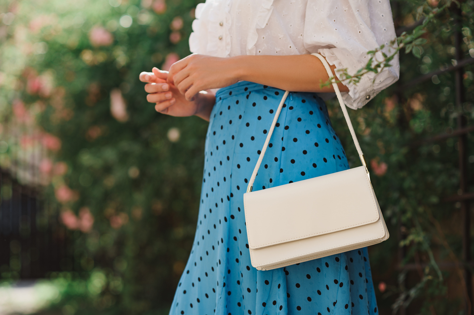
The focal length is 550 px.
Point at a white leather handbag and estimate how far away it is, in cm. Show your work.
Location: (312, 212)
Opposite edges: (251, 248), (369, 176)
Span in pixels = √((369 - 251)² + (248 - 176)²) = 138 px
True span ≈ 24.0 cm
Depth = focal length × true span / span in pixels = 550 × 24.0 / 138 = 95.7 cm
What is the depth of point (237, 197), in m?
1.052
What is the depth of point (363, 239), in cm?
92.8
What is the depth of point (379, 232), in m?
0.925
